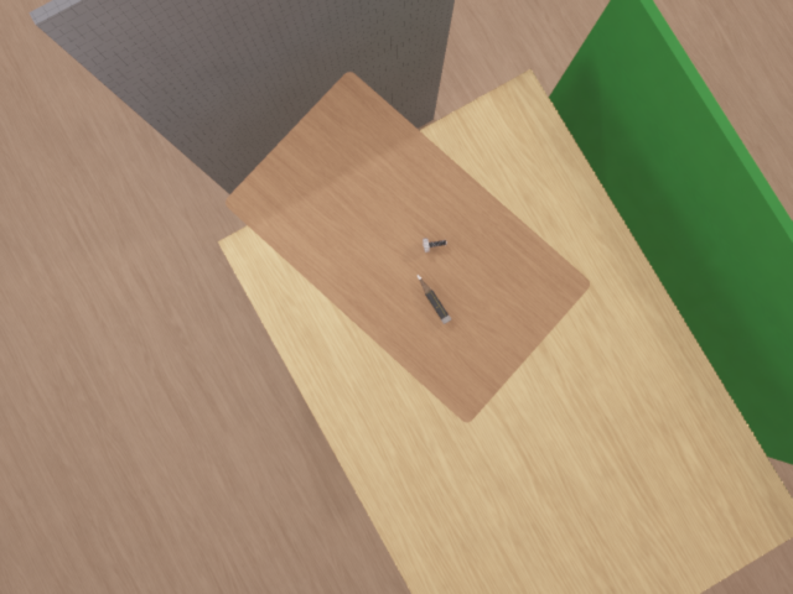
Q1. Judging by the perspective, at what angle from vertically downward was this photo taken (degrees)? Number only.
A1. 4

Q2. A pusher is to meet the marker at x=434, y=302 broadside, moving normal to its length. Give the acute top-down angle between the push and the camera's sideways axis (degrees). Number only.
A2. 35

